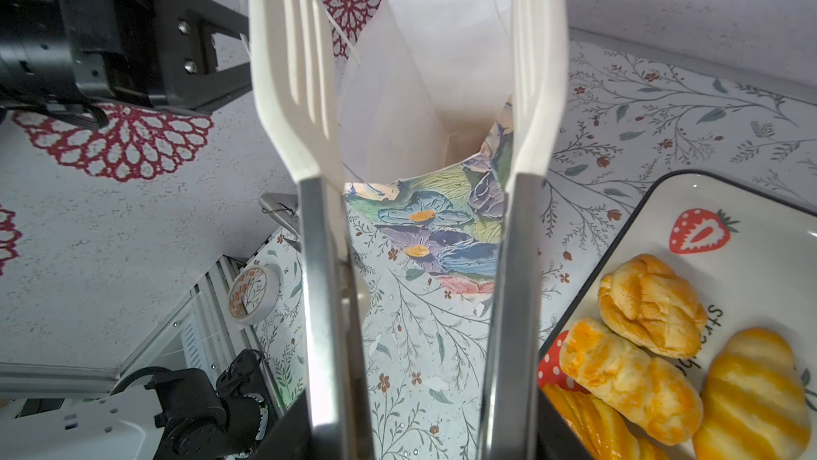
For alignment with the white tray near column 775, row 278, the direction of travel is right.
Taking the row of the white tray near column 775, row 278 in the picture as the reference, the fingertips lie below it.
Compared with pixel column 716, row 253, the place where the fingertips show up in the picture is lower.
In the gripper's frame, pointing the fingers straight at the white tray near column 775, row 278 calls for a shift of 345mm right and 116mm down.
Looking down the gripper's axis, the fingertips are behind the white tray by 177mm.
